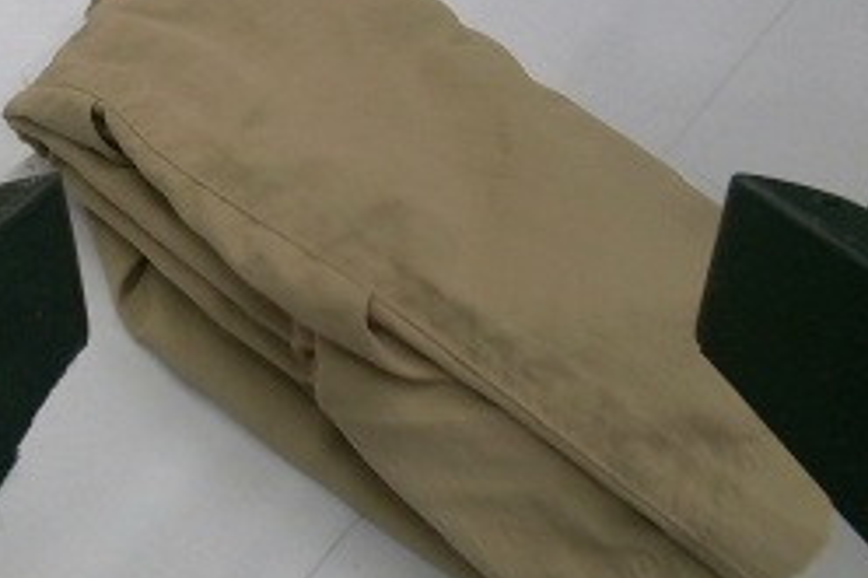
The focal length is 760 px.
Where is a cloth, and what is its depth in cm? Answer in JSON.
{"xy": [418, 267], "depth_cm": 18.3}
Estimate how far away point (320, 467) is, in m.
0.21
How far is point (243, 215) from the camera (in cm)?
19.4
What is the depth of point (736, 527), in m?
0.17
